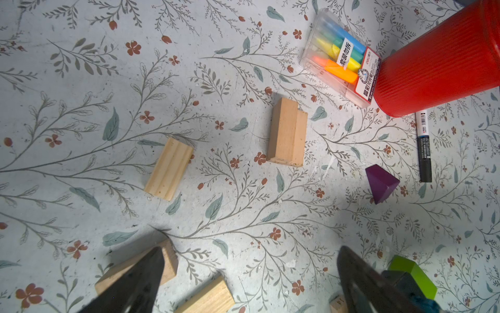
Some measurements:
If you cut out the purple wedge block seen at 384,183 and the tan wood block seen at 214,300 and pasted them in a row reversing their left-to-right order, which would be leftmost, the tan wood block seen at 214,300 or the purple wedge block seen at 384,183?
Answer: the purple wedge block
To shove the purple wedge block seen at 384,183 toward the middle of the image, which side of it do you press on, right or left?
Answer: right
